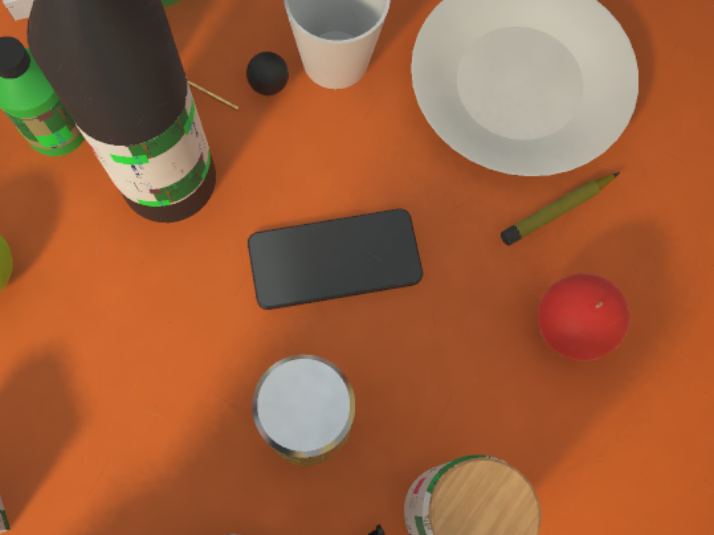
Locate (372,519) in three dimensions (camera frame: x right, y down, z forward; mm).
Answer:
(13, 207, 634)

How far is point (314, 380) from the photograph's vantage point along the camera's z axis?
1.827 ft

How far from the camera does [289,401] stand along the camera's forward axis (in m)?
0.551

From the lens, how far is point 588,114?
0.744 m

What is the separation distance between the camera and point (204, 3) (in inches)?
30.47

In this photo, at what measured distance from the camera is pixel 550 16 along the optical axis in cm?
77.2

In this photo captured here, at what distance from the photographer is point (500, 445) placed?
2.155 feet

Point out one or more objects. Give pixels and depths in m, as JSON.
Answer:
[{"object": "phone", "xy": [334, 258], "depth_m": 0.692}, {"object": "jar", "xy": [473, 514], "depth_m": 0.491}, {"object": "ball", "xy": [266, 73], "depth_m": 0.712}]

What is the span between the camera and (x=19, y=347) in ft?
2.182

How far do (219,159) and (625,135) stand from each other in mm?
380

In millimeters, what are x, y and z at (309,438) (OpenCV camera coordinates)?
(-34, 121, 544)

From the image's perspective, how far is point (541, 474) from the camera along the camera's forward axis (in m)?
0.651

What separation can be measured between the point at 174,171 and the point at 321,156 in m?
0.160
